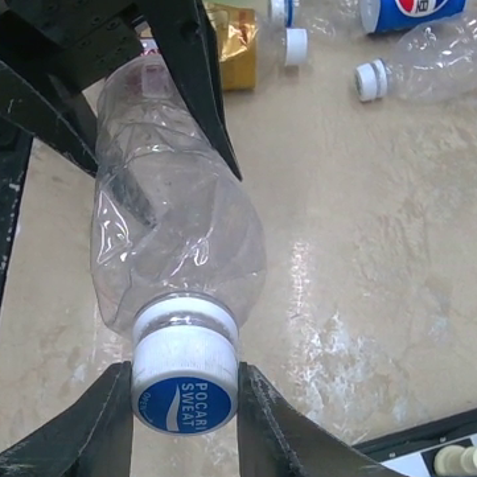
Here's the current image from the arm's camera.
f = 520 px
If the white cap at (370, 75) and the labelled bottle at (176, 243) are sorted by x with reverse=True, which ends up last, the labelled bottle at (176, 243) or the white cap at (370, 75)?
the labelled bottle

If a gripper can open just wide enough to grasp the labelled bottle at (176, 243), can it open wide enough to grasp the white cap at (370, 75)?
yes

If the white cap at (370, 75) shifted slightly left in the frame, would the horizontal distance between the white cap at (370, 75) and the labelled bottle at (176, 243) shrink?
yes

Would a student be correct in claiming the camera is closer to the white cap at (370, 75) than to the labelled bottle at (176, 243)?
no

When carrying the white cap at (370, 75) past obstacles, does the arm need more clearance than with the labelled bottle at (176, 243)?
no

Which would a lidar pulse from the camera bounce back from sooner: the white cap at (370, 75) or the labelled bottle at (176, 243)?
the labelled bottle

